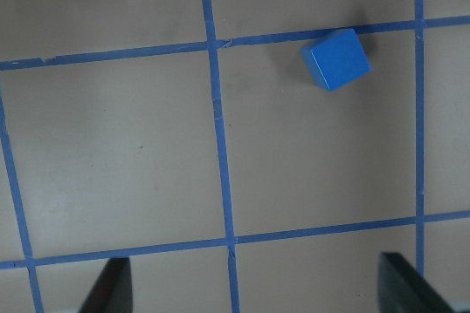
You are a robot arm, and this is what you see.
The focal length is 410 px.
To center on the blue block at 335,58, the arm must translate right.
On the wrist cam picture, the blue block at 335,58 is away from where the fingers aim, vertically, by 9cm up.
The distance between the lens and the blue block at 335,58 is 41cm.
